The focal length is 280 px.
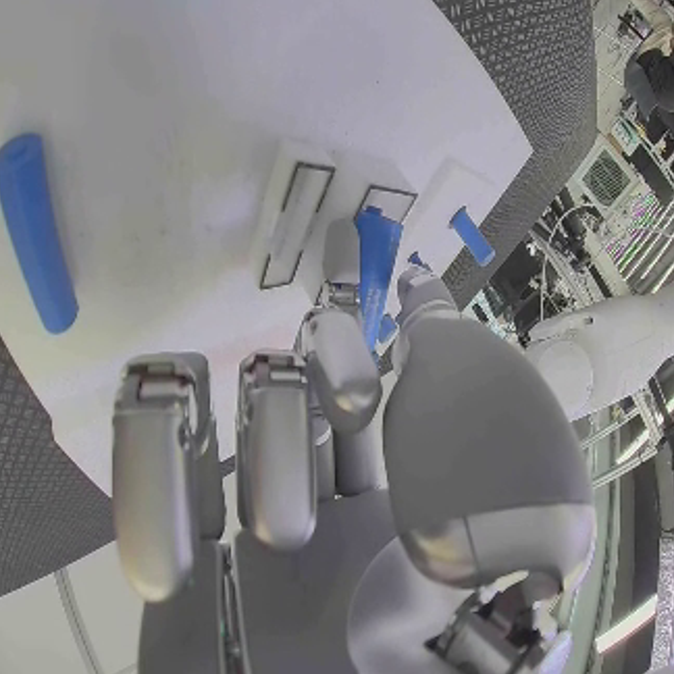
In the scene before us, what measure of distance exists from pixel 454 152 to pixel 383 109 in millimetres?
75

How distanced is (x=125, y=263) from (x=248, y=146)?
57 mm

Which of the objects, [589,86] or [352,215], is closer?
[352,215]

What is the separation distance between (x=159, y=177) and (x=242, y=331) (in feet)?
0.321

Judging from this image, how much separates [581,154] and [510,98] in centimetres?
40.3

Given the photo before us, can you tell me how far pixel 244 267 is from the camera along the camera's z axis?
132 millimetres

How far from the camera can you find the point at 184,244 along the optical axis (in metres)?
0.102

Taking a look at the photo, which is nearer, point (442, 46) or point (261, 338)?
point (442, 46)

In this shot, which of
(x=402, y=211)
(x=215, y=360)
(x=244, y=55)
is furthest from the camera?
(x=215, y=360)

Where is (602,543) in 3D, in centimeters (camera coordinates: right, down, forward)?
(224.5, 150.9, 150.3)

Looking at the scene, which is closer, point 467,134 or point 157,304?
point 157,304

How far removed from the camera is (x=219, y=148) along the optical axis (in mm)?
84

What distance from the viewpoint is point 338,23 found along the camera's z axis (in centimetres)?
7.2

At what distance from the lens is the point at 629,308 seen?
0.755 feet

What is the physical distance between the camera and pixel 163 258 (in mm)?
100

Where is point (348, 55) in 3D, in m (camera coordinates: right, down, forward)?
(0.001, -0.081, 0.083)

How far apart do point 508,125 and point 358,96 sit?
153 millimetres

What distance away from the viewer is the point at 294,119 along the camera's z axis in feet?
0.302

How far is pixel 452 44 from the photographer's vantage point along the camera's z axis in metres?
0.097

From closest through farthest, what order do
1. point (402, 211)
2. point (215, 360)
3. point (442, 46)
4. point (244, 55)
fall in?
point (244, 55)
point (442, 46)
point (402, 211)
point (215, 360)

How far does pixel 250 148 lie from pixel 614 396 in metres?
0.416

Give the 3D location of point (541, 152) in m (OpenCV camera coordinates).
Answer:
(0.232, -0.173, 0.243)

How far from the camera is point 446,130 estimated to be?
0.454 ft
